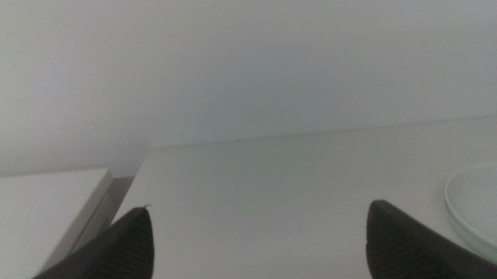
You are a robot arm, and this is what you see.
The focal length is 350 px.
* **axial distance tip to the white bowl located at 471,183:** 303 mm
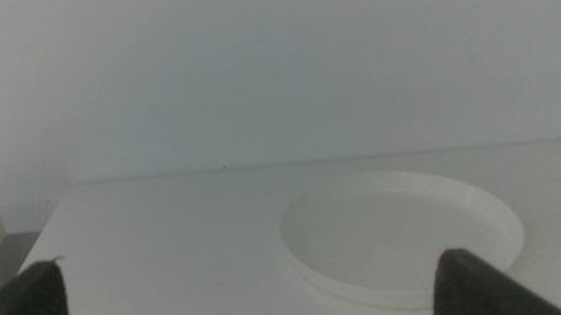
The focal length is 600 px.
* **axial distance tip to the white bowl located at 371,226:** 346 mm
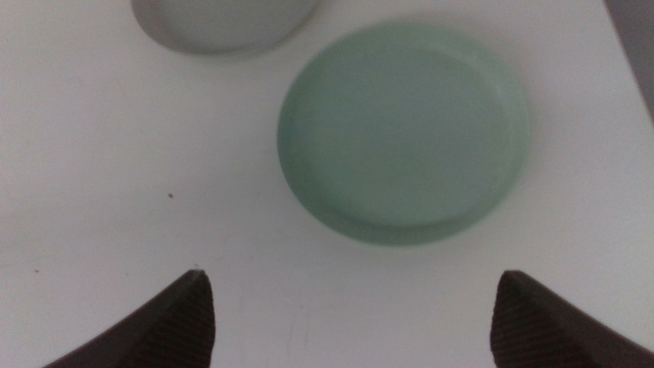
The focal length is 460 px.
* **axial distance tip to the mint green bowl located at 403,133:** 250 mm
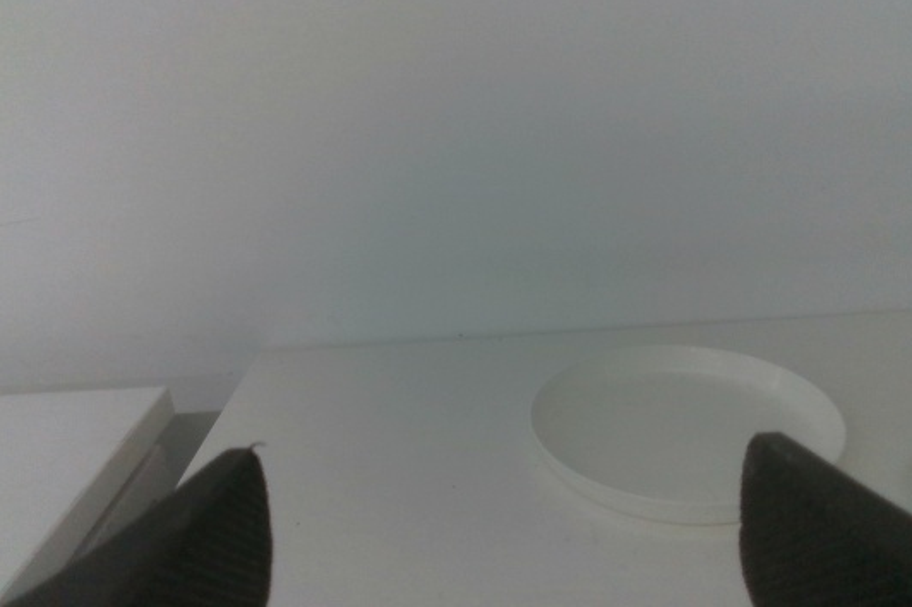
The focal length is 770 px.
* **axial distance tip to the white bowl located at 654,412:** 344 mm
